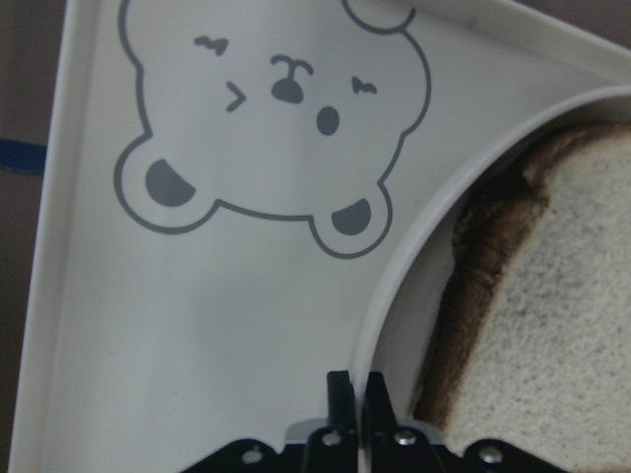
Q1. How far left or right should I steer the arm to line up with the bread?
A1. right 0.067 metres

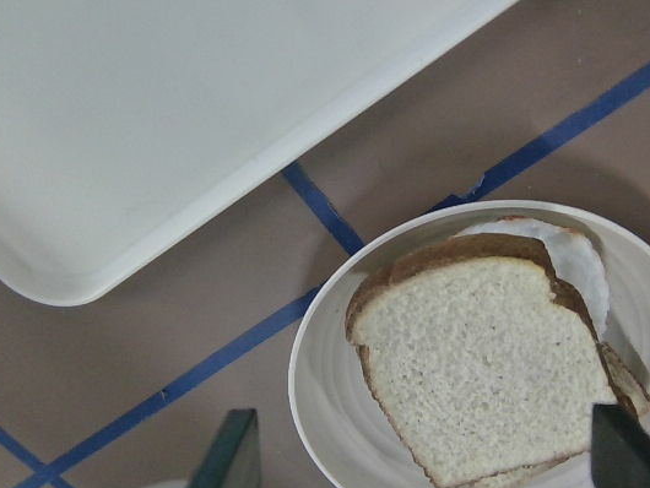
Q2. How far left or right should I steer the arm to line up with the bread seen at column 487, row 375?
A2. right 0.035 metres

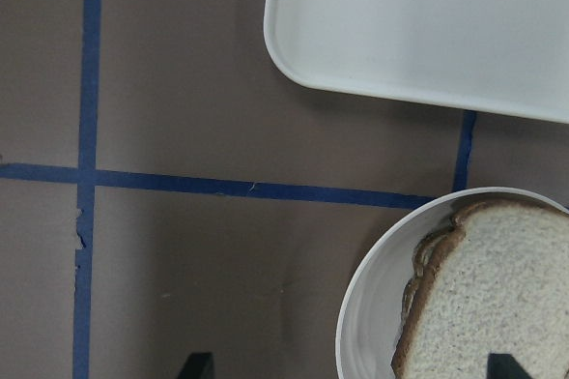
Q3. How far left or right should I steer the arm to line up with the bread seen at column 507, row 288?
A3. right 0.110 metres

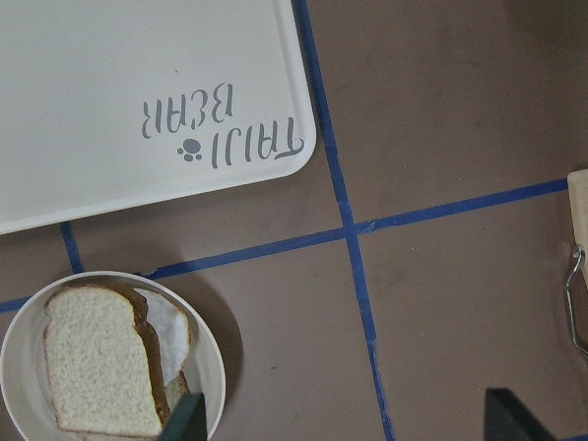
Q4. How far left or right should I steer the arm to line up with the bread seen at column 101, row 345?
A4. left 0.183 metres

